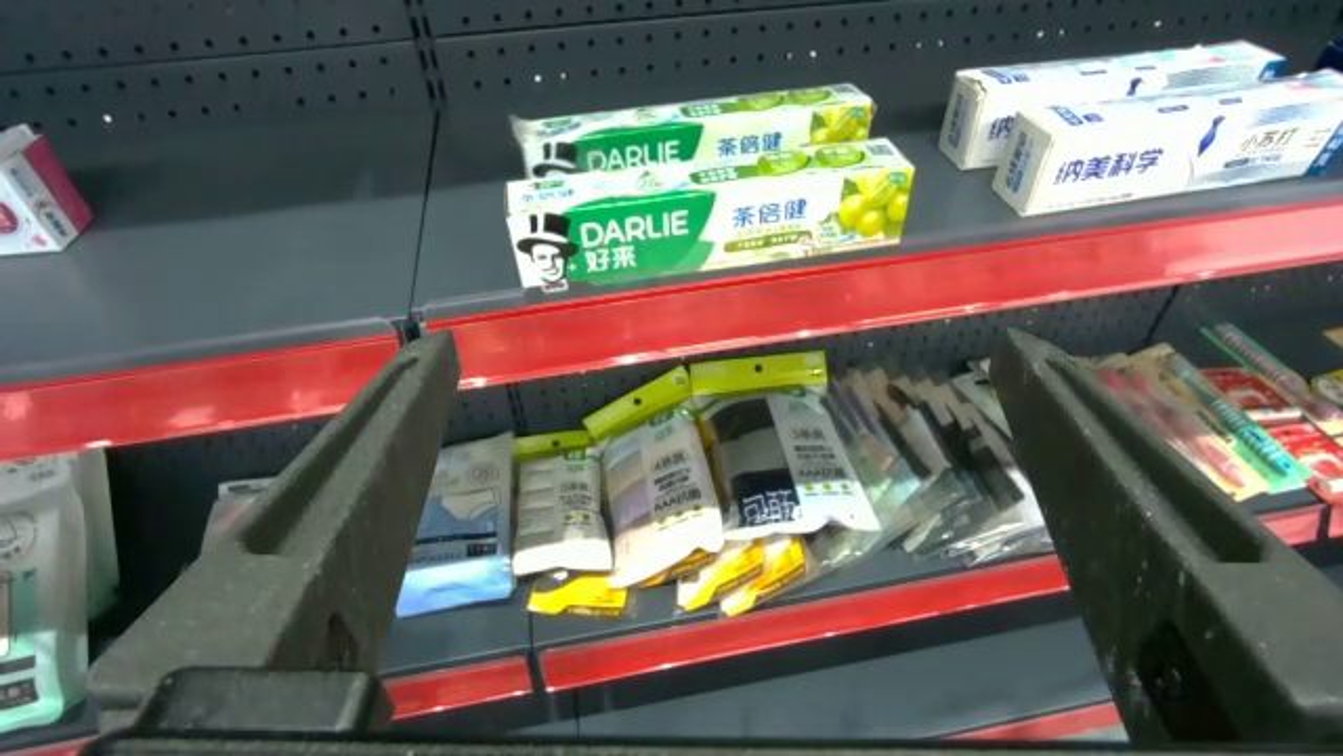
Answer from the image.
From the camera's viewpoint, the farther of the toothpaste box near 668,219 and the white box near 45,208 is the white box.
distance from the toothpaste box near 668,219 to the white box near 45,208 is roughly 41.2 centimetres
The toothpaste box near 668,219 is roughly 5.9 centimetres across.
